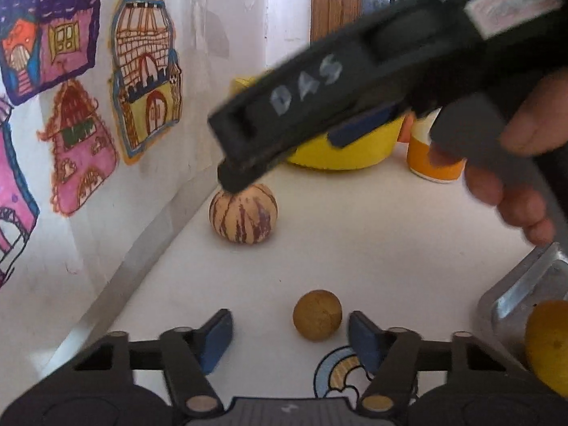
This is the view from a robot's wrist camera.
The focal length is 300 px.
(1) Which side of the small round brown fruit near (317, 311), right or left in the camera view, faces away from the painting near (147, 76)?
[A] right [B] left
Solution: [A]
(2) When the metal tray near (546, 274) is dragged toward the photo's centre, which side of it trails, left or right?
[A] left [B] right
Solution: [B]
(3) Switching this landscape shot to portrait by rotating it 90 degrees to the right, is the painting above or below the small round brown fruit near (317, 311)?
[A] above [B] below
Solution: [A]
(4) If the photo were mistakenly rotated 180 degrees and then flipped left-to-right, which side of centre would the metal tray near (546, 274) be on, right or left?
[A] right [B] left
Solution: [A]
